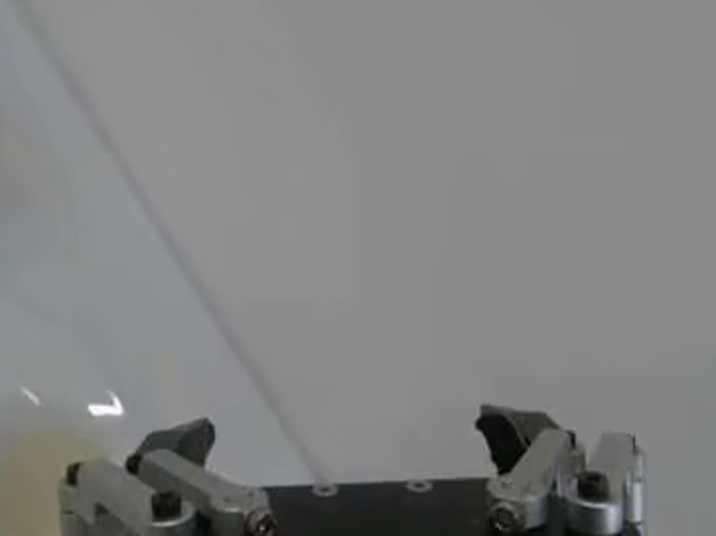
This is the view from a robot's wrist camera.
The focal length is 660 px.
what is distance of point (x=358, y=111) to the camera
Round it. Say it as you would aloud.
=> fifty-nine centimetres
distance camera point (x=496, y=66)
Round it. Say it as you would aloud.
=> fifty-six centimetres
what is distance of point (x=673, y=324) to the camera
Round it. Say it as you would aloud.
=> sixty-one centimetres
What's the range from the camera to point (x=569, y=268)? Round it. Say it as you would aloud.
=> sixty-one centimetres
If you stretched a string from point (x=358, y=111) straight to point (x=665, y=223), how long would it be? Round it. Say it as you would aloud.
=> twenty-nine centimetres
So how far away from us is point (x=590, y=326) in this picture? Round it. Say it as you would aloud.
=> sixty-two centimetres
